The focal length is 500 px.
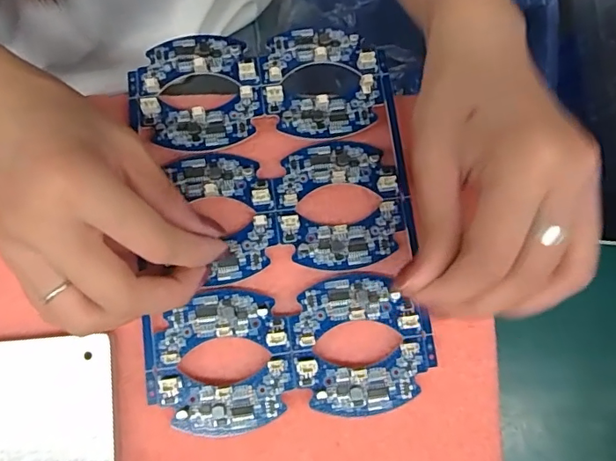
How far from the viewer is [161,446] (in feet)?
0.781

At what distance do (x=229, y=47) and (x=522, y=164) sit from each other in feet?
0.555

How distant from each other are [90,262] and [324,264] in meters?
0.108

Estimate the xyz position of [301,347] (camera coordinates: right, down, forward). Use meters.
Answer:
(-0.003, 0.057, 0.240)

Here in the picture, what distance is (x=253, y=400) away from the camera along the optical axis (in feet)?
0.773

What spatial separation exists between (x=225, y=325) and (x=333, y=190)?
88 mm

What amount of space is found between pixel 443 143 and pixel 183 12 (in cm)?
29.9

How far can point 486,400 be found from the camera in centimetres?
24.6

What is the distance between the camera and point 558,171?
174 millimetres

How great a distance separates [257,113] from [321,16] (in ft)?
1.847

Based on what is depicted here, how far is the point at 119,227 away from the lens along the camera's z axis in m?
0.190

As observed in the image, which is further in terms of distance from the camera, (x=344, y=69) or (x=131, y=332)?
(x=344, y=69)

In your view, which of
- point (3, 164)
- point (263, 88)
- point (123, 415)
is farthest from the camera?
point (263, 88)

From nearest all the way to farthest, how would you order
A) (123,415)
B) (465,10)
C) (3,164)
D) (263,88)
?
(3,164)
(465,10)
(123,415)
(263,88)

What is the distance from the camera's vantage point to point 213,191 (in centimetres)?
24.9

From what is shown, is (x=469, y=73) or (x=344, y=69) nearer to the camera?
(x=469, y=73)

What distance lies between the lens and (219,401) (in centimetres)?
23.4

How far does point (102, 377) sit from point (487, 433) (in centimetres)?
18.7

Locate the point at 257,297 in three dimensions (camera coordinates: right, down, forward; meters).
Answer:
(-0.025, 0.033, 0.244)

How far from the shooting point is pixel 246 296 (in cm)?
24.4

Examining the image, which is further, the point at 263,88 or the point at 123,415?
the point at 263,88

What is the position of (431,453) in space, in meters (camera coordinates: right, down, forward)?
(0.061, 0.109, 0.244)

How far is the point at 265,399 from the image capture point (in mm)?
236
